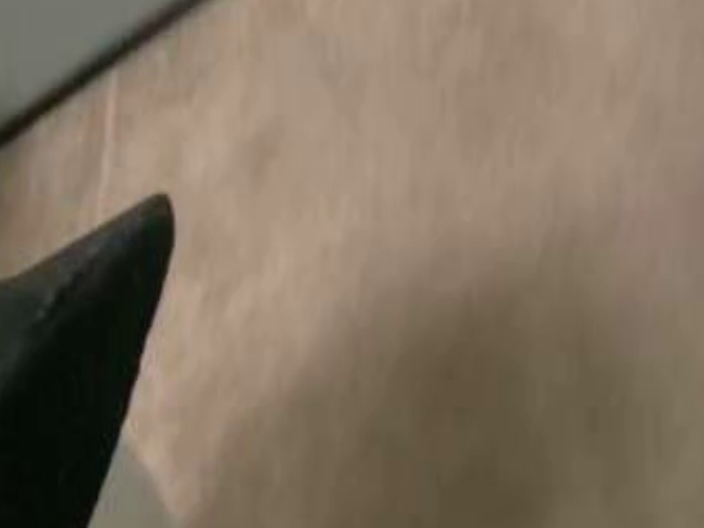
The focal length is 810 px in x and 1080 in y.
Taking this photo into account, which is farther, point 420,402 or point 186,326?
point 186,326

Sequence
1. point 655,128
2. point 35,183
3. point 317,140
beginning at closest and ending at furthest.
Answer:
point 655,128 < point 317,140 < point 35,183

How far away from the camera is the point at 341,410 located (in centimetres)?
57.4

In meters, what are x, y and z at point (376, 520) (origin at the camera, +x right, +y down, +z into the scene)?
(0.017, 0.122, 0.530)

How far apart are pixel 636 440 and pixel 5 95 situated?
2.432ft

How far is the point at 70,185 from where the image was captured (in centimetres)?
86.2

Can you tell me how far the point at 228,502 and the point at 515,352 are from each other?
9.08 inches

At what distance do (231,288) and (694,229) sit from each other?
1.209 ft

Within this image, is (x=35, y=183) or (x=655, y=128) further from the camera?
(x=35, y=183)

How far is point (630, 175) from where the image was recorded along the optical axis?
1.640 ft

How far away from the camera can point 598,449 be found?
45.9 cm

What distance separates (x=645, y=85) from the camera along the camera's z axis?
1.686 ft

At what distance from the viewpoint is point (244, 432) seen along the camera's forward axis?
2.036ft

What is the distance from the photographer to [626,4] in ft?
1.78

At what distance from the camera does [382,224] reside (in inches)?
23.87

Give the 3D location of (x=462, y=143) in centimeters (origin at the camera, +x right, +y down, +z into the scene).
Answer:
(8.1, -6.6, 58.6)

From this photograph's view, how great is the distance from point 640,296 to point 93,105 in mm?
618

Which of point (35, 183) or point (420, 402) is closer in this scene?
point (420, 402)

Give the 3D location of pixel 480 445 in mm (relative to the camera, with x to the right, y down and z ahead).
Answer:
(81, 84, 503)

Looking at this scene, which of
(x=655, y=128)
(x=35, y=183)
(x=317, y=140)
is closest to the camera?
(x=655, y=128)

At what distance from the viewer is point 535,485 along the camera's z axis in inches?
18.66

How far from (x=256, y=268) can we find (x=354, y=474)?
0.17 m

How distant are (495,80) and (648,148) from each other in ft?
0.43
